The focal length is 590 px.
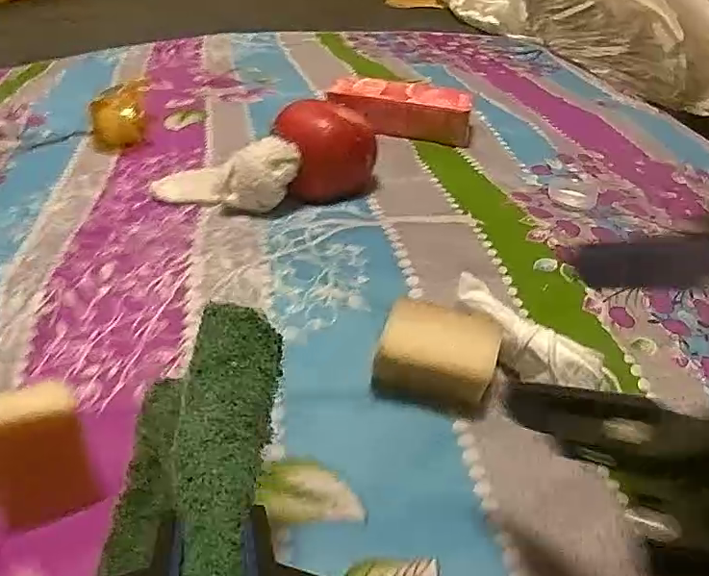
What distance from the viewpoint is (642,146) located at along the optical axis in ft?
1.866

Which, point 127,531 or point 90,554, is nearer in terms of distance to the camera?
point 127,531

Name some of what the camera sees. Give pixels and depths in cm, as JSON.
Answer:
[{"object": "tissue", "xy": [538, 336], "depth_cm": 26.2}, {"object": "yellow sponge", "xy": [33, 451], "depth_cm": 16.7}, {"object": "red apple", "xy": [326, 153], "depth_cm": 38.5}, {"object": "golden wrapper", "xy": [119, 116], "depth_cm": 46.8}, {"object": "pink box", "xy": [403, 107], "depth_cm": 51.9}, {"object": "white sock", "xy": [244, 182], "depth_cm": 36.6}]

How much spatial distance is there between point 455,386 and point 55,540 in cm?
17.0

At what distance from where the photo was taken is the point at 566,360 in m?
0.255

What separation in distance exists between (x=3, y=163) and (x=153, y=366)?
1.116ft

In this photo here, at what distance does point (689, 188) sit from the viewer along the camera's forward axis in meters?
0.491

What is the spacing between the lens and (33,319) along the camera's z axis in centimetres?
26.6

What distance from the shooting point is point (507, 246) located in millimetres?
364

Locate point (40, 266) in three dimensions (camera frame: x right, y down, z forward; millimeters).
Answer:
(-179, -17, 308)

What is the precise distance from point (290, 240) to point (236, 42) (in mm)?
622

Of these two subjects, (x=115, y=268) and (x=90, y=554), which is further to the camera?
(x=115, y=268)

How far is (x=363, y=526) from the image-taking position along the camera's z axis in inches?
7.63

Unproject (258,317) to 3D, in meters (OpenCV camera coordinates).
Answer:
(-0.025, 0.008, 0.150)

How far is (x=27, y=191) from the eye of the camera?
0.404m

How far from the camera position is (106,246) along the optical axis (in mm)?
327

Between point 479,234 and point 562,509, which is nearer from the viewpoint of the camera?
point 562,509

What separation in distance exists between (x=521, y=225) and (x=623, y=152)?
247 mm
